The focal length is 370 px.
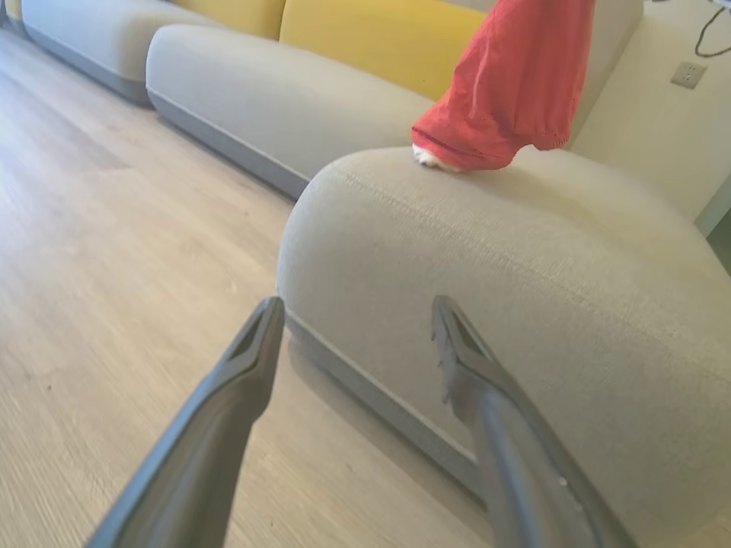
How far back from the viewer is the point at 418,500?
49.2 centimetres

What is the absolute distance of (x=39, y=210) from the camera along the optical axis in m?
0.763

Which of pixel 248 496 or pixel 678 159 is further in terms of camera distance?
pixel 678 159

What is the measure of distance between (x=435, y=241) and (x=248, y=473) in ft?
1.183

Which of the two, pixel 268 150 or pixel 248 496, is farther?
pixel 268 150

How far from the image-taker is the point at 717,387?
0.982 ft

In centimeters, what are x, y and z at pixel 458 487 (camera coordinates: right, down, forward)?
(13.0, 29.9, 52.3)

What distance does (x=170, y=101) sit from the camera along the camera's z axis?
4.163ft

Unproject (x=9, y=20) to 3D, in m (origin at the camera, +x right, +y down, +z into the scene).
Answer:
(-2.051, -1.462, 1.972)

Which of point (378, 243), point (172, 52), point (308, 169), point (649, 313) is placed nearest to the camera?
point (649, 313)

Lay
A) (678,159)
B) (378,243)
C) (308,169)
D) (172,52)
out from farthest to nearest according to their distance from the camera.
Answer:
(678,159), (172,52), (308,169), (378,243)

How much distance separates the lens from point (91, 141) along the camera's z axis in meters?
1.093

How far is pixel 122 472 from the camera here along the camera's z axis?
0.424 metres

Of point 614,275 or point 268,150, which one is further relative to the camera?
point 268,150

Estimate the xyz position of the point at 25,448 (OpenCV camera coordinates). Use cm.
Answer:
(-38.7, 19.9, 41.2)

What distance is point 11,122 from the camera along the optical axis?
1049 millimetres

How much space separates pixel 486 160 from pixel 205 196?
2.696 ft

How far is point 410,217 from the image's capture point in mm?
410

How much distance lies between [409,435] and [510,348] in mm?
217

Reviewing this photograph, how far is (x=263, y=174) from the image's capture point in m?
1.133

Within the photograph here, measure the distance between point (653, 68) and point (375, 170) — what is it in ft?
5.247

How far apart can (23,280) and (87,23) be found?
1420mm

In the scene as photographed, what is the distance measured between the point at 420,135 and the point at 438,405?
0.334 m
